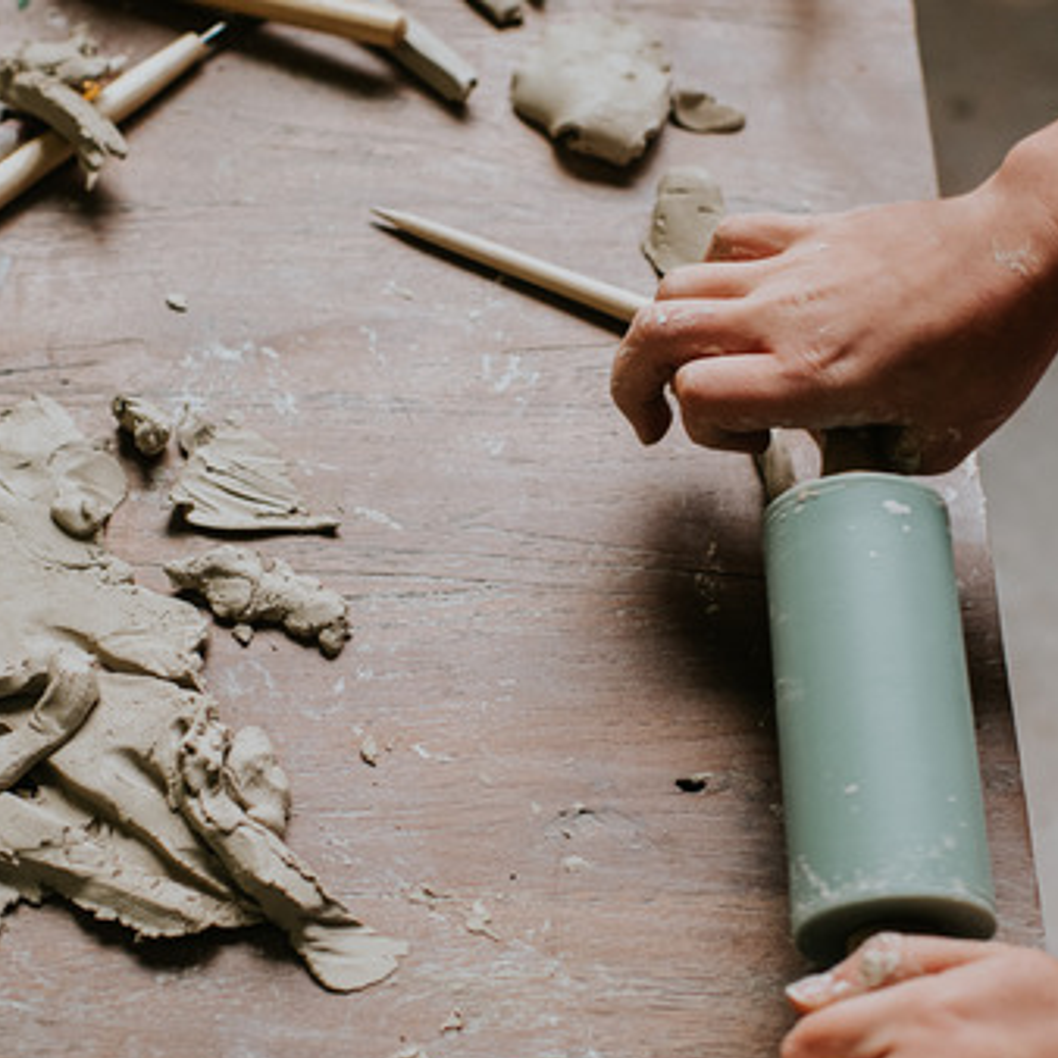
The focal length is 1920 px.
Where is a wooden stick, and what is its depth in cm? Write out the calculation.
Pixel: (521, 267)
Opposite edges: (370, 211), (640, 311)
Apparent size = sqrt((640 - 370)**2 + (311 - 211)**2) = 288 px
True size ~ 8.6 cm
Depth = focal length * true size / apparent size = 1920 * 8.6 / 288 = 57.3 cm
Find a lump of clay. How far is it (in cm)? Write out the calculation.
Pixel: (264, 596)
Opposite edges: (170, 561), (352, 627)
Apparent size = sqrt((352 - 170)**2 + (627 - 561)**2) = 194 px
True size ~ 5.3 cm
Depth = focal length * true size / apparent size = 1920 * 5.3 / 194 = 52.5 cm
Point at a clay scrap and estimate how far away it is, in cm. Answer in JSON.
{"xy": [61, 721], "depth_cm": 50.3}
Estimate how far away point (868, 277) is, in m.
0.514
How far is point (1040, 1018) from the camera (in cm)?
43.4
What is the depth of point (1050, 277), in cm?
51.0
